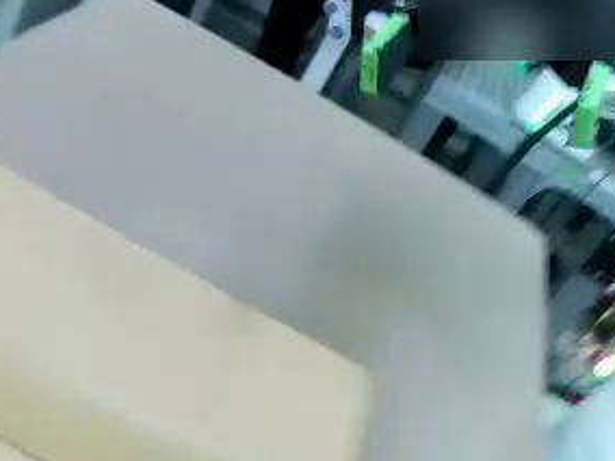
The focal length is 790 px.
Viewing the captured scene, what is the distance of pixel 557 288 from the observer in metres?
1.860

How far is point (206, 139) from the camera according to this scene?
732mm

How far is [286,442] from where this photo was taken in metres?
0.349

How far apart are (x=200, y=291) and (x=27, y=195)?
106 millimetres

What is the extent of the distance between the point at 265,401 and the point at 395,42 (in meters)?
0.174

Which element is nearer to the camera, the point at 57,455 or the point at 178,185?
the point at 57,455

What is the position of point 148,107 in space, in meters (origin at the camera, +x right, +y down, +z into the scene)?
(-0.152, -0.117, 0.732)

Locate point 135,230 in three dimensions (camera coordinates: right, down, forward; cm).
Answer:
(-13.0, -0.2, 58.7)

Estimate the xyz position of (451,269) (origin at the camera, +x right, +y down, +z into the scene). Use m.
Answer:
(0.137, 0.037, 0.741)

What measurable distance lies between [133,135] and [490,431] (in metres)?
0.394

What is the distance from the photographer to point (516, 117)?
165.0 centimetres

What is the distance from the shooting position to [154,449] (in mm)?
314

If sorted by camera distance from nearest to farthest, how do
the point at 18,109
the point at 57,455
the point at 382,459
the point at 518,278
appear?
1. the point at 57,455
2. the point at 382,459
3. the point at 18,109
4. the point at 518,278

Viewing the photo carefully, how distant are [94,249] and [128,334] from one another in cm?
5.7

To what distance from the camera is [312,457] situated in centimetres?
34.7

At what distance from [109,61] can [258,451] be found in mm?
534

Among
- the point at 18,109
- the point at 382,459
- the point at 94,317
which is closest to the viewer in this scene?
the point at 94,317

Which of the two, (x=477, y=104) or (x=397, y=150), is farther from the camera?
(x=477, y=104)

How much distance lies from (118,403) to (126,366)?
0.84 inches

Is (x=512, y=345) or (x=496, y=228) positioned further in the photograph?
(x=496, y=228)

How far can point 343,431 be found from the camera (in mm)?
368

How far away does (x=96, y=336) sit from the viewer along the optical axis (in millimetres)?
349

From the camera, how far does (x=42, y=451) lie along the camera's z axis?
11.42 inches
